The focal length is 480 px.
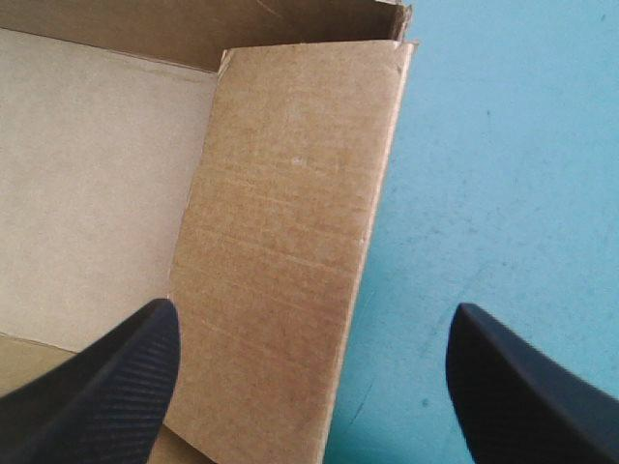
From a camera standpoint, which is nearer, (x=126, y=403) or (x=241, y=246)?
(x=126, y=403)

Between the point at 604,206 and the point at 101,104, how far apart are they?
0.30 metres

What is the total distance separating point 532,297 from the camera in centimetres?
27.5

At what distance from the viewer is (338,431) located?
0.902ft

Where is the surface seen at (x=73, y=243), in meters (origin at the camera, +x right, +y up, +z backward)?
(-0.139, -0.020, -0.284)

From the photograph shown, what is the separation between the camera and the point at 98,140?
0.29 m

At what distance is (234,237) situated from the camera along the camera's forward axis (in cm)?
18.1

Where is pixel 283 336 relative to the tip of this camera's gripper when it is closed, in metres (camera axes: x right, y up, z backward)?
(-0.010, -0.011, -0.038)

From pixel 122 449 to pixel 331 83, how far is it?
0.404 feet

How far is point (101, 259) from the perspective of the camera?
11.14 inches

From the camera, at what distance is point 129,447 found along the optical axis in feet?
0.31

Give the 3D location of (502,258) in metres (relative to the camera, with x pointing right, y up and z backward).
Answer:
(0.111, -0.028, -0.276)

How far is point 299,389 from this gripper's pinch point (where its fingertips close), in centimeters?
4.1

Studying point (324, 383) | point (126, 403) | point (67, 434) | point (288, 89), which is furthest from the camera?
point (288, 89)

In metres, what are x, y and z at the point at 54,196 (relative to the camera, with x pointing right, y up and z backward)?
(-0.150, 0.008, -0.285)

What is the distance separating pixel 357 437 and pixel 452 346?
184mm

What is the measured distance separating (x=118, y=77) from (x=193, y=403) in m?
0.20

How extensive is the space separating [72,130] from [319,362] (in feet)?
0.72

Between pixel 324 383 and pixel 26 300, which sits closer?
pixel 324 383

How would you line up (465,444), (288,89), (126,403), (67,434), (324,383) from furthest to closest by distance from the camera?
(465,444)
(288,89)
(324,383)
(126,403)
(67,434)

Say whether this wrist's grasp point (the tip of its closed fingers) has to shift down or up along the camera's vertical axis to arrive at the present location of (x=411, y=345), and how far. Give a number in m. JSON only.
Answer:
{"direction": "down", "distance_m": 0.046}

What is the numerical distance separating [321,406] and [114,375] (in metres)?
0.08

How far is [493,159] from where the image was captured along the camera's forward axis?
0.914 ft

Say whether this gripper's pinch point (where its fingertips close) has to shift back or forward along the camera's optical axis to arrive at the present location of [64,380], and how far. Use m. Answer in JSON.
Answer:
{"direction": "back", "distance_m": 0.041}

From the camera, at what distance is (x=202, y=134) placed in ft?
0.93

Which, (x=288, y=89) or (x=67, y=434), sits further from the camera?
(x=288, y=89)

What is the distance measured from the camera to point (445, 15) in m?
0.28
